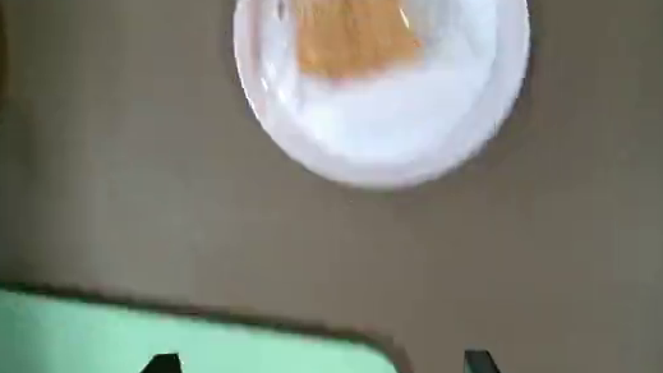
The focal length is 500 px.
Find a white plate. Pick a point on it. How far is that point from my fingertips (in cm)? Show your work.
Where the fingertips would meet: pixel (327, 355), depth: about 15.6 cm
White plate: pixel (455, 116), depth: about 32.2 cm
Forward = object depth - fingertip depth = 32.2 - 15.6 = 16.6 cm
Right of the fingertips: about 7.4 cm
Down from the fingertips: about -9.7 cm
Total distance = sqrt(forward^2 + right^2 + down^2) = sqrt(16.6^2 + 7.4^2 + (-9.7)^2) = 20.6 cm
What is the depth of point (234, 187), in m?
0.351
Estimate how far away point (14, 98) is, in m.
0.357
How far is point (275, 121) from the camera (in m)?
0.332
